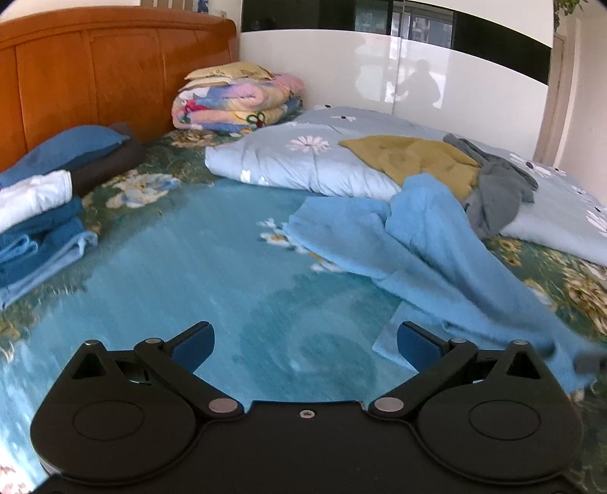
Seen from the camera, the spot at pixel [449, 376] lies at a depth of 69 millimetres.
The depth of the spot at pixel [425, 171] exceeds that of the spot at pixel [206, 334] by 390 millimetres.
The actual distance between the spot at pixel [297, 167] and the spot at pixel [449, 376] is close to 545 millimetres.
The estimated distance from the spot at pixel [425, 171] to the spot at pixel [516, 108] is 1505 millimetres.
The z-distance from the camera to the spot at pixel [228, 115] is 963 millimetres.
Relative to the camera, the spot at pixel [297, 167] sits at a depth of 566 millimetres.
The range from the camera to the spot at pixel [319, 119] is 1115 millimetres.
